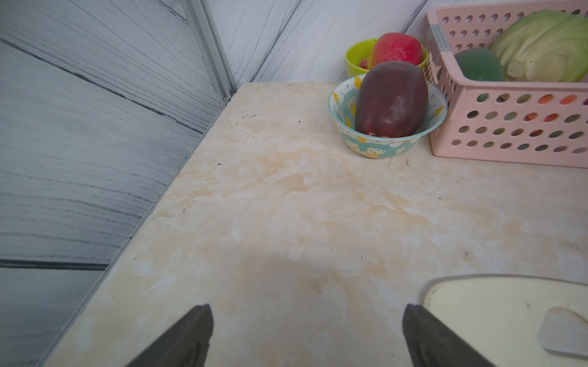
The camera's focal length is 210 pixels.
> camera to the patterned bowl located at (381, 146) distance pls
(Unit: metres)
Roughly 0.201m from the viewpoint.
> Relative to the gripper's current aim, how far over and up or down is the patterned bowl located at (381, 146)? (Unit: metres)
You'd go 0.082m to the right and 0.032m up.
